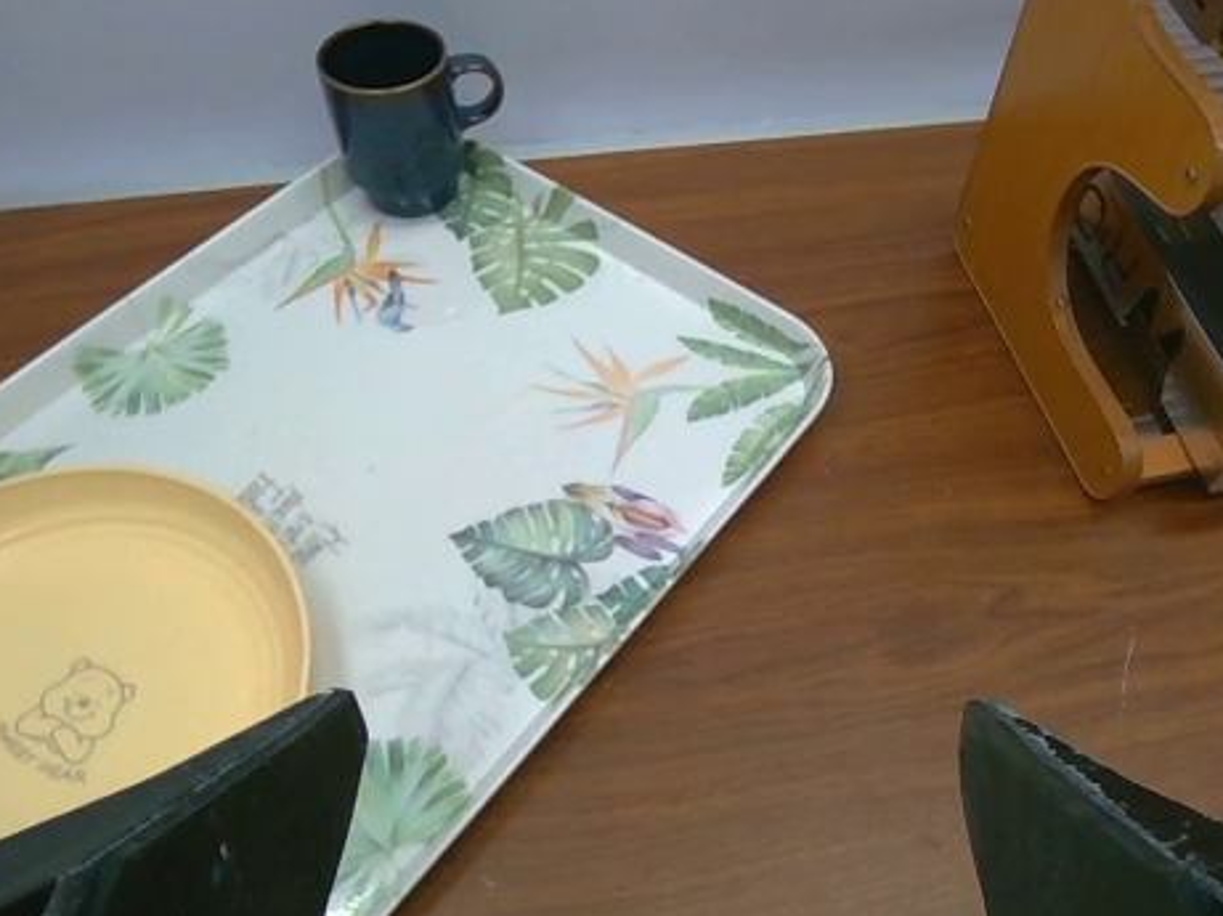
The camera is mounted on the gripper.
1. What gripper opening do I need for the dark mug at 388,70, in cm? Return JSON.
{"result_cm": 7.6}
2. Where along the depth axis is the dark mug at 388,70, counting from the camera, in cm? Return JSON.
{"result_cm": 52.7}
